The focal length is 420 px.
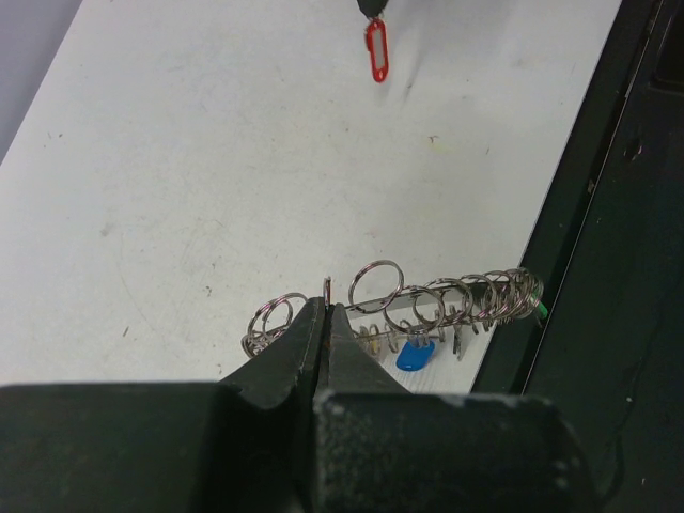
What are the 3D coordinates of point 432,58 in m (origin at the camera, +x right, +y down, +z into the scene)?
(0.088, -0.193, 0.398)

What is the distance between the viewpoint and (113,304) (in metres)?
0.468

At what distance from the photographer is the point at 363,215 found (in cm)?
38.6

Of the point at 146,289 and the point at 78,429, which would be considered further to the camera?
the point at 146,289

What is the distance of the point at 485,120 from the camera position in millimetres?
366

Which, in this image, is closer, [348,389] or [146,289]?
[348,389]

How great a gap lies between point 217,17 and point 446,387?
1.629ft

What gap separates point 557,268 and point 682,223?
0.089 metres

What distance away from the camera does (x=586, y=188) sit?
327 mm

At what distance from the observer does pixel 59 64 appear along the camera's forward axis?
60.3 cm

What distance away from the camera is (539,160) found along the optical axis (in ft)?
1.126

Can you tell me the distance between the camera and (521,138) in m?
0.352

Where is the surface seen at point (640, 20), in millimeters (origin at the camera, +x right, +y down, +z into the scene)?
(246, -197, 340)

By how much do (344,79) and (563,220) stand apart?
250 mm

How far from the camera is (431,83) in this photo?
39.2 centimetres

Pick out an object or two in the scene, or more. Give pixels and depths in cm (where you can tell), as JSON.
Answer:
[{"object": "keyring", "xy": [426, 299]}, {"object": "blue key", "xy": [415, 355], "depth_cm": 34.4}, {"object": "green key", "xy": [542, 312], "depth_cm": 31.9}, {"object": "red key", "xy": [374, 50], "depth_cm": 41.6}]

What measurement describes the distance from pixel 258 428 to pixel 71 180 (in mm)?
611

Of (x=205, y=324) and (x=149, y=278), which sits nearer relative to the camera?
(x=205, y=324)
